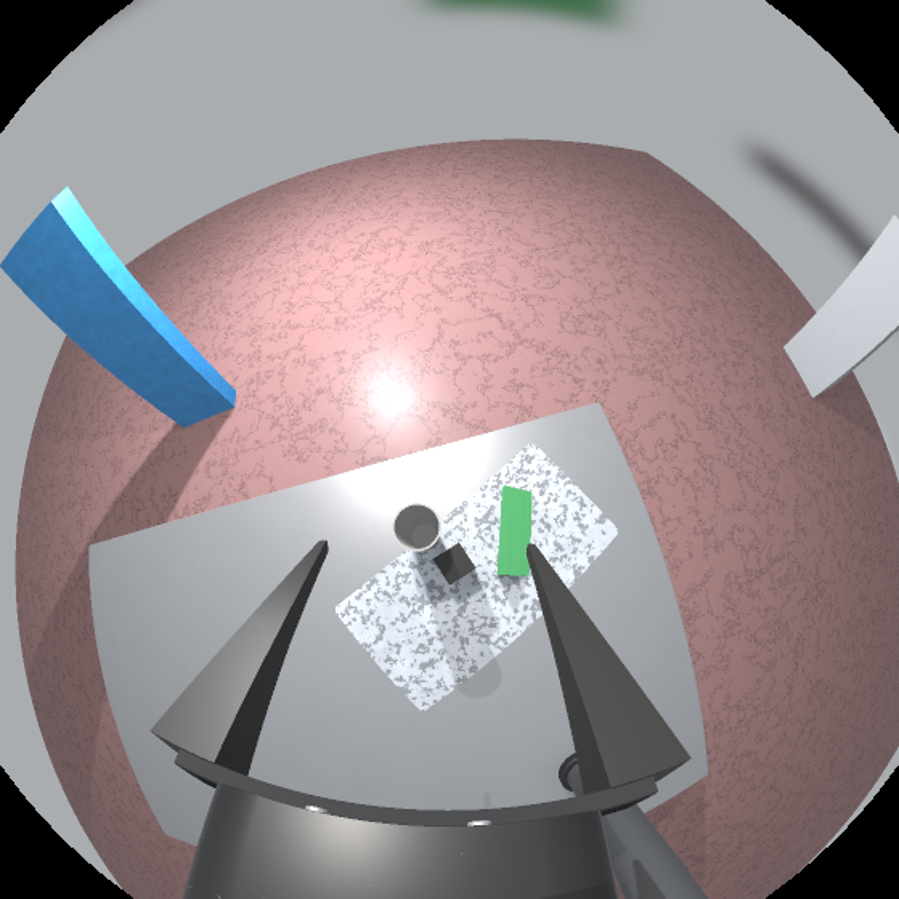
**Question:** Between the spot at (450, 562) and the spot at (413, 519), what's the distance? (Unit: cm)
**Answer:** 8.7

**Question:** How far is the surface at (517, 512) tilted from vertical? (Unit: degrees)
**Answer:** 58

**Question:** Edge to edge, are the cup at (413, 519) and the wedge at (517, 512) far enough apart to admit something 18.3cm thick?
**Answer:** No

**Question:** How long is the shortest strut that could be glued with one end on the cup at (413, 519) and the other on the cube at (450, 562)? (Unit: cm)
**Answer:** 1.5

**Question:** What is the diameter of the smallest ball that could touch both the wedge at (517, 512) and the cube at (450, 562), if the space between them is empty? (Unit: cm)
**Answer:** 3.6

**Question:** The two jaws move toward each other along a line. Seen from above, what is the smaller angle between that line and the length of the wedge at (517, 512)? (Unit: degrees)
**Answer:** 85

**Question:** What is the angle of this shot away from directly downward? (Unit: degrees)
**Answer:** 22

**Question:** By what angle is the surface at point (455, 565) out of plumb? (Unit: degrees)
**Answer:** 90

